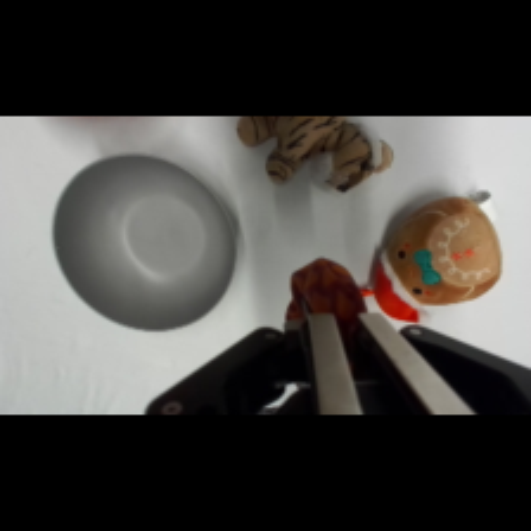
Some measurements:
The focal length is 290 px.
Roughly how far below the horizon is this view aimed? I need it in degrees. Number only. 73
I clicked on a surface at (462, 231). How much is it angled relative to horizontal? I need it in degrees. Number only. 25
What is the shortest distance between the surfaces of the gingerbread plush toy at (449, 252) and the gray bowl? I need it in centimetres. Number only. 16
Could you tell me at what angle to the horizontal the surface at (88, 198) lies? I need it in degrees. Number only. 69
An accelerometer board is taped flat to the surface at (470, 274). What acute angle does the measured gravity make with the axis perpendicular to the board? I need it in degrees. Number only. 7
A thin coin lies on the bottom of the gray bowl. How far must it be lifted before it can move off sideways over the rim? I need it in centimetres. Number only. 6
